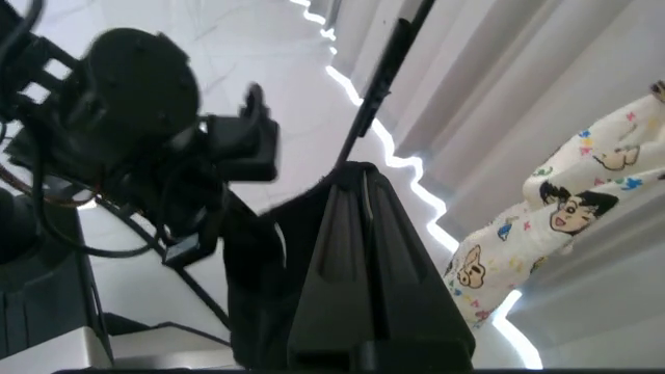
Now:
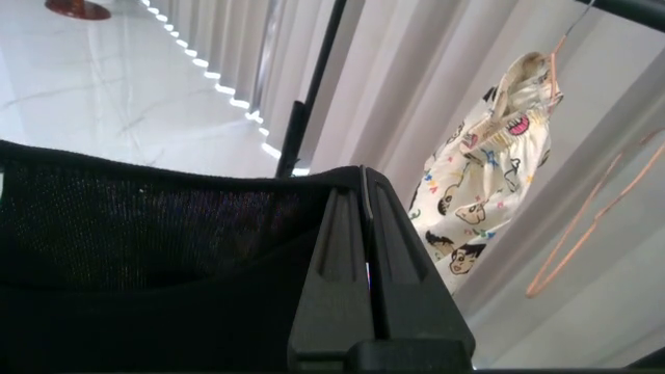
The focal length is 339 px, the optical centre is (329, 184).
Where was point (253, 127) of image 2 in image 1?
[325, 46]
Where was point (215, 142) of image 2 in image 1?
[287, 60]
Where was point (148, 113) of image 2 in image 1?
[220, 22]
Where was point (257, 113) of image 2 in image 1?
[331, 31]
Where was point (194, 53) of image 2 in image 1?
out of view
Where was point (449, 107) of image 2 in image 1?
[591, 40]
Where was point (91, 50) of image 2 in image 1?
out of view
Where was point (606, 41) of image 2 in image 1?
out of view
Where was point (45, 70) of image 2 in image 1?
out of view
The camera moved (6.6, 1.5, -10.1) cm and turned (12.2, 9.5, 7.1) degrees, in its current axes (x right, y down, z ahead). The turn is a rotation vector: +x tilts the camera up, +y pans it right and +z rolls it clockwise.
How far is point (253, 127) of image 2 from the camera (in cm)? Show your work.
Match in image 1: (325, 46)
Lens distortion: small
Corrected for the turn = (325, 46) rotated by (-12.2, -9.5, -7.1) degrees = (258, 128)
Shift in x = 258 - 253 = 5 px, too small to triangulate
Depth by eye: about 191.6 cm
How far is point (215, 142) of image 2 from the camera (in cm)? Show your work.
Match in image 1: (287, 60)
Lens distortion: small
Corrected for the turn = (287, 60) rotated by (-12.2, -9.5, -7.1) degrees = (221, 143)
Shift in x = 221 - 215 = 6 px, too small to triangulate
Depth by eye: about 173.2 cm
